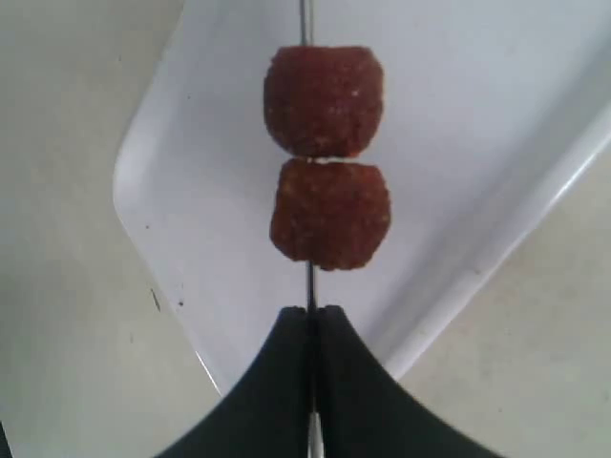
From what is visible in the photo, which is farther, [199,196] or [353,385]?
[199,196]

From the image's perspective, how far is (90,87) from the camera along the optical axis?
31.4 centimetres

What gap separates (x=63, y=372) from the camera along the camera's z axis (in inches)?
12.28

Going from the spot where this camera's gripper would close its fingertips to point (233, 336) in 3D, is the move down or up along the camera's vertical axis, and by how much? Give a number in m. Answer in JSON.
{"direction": "down", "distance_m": 0.023}

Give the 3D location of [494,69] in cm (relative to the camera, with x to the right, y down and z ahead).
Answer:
(5.9, -4.4, 14.7)

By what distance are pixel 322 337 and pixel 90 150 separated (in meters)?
0.263

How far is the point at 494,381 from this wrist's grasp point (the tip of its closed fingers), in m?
0.063

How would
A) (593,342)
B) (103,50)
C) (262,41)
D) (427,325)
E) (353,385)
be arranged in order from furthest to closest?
(103,50), (262,41), (427,325), (593,342), (353,385)

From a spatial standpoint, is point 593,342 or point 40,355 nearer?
point 593,342

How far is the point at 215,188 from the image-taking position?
0.740ft

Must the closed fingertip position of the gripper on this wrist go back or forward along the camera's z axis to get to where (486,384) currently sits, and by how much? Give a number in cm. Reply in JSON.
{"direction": "forward", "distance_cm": 2.4}

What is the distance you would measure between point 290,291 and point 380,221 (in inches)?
3.94

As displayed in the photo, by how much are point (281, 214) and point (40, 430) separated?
325mm

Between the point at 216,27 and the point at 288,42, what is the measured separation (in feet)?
0.167

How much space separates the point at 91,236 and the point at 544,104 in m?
0.267

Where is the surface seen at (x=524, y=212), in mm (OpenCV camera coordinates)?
(62, 1, 134)

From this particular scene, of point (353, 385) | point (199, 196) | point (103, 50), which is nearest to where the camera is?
point (353, 385)

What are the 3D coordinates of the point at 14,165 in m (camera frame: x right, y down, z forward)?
(-0.236, -0.036, 0.388)

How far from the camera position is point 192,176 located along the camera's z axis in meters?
0.237

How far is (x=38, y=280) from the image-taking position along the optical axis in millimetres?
346

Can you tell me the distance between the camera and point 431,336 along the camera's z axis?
148 millimetres

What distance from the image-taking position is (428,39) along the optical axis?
6.34 inches

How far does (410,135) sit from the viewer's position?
6.40 inches

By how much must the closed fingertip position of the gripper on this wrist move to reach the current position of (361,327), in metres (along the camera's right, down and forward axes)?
(0.019, 0.009, 0.051)

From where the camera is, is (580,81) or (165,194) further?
(165,194)

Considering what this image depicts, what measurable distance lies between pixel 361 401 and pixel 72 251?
29.2cm

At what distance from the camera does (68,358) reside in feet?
1.016
